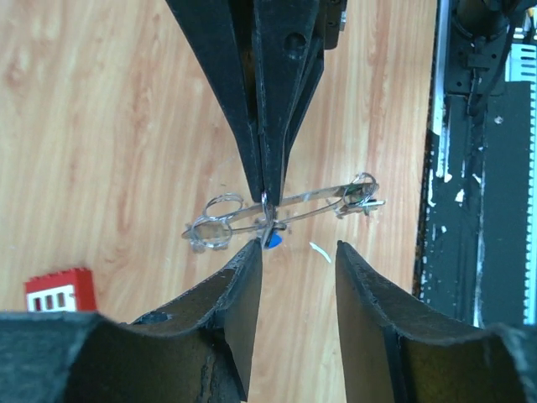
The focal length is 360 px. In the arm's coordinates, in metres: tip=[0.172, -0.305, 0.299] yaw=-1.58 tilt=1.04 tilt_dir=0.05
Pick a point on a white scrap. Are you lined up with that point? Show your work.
White scrap: at (320, 250)
Going straight down, the gripper lands at: (321, 255)
Offset right in the image ≈ -0.001 m
Offset up in the image ≈ 0.006 m
Image right, in the arm's axes = (cos(yaw), sin(yaw)) = (cos(-1.58), sin(-1.58)) = (-0.009, -1.000)
Image up, in the arm's axes = (-sin(yaw), cos(yaw)) = (1.000, -0.009)
Move = offset right · image right + offset up · image up = -0.001 · (-0.009, -1.000) + 0.006 · (1.000, -0.009) = (0.006, 0.001) m
Goal = tip + move = (0.172, -0.305) + (0.006, 0.001) = (0.178, -0.304) m
Length of the move = √(0.006² + 0.001²) = 0.006 m
Lined up (within 0.02 m)? 0.006 < 0.02, so yes
